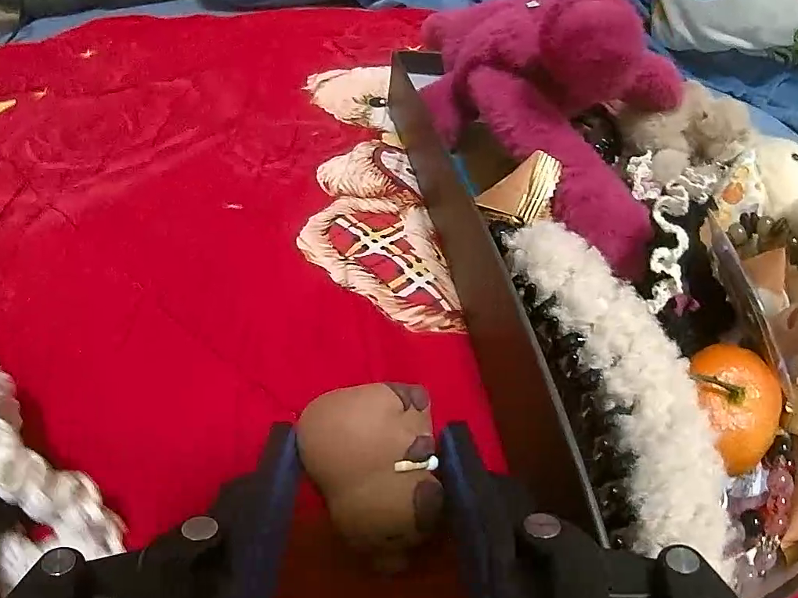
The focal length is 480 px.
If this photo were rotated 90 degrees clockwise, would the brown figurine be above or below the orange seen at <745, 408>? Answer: above
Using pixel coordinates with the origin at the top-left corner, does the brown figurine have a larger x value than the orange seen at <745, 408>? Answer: no
